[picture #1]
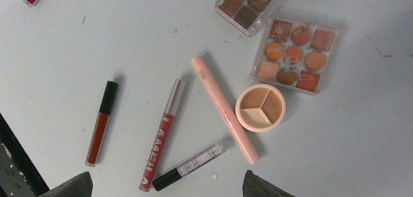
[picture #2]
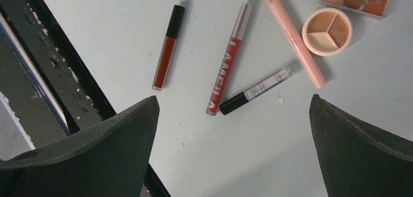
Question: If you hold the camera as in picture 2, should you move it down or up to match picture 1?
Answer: up

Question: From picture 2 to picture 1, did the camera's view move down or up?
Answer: up

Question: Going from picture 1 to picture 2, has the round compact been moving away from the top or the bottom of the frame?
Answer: the bottom

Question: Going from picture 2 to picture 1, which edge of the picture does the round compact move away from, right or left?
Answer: right

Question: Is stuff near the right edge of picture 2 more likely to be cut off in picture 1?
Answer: no

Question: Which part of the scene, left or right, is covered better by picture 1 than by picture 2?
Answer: right

